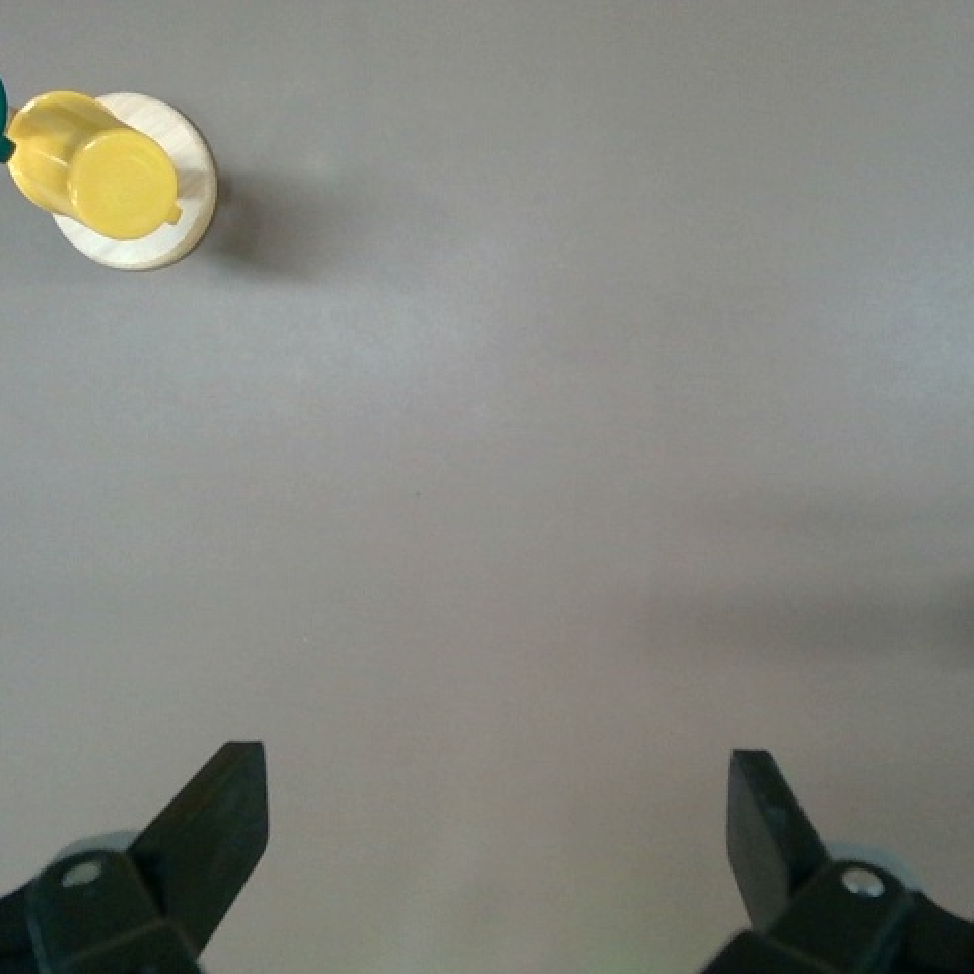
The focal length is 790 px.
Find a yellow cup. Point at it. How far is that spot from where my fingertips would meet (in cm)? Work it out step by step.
Where the fingertips would meet: pixel (498, 793), depth ≈ 16.4 cm
Yellow cup: pixel (92, 171), depth ≈ 45.8 cm
Ahead = object depth − fingertip depth = 45.8 − 16.4 = 29.4 cm
Right of the fingertips ≈ -25.8 cm
Down from the fingertips ≈ -25.3 cm
Distance = √(ahead² + right² + down²) = √(29.4² + (-25.8)² + (-25.3)²) = 46.6 cm
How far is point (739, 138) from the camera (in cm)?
59.1
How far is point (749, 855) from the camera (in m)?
0.139
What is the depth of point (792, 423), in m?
0.617
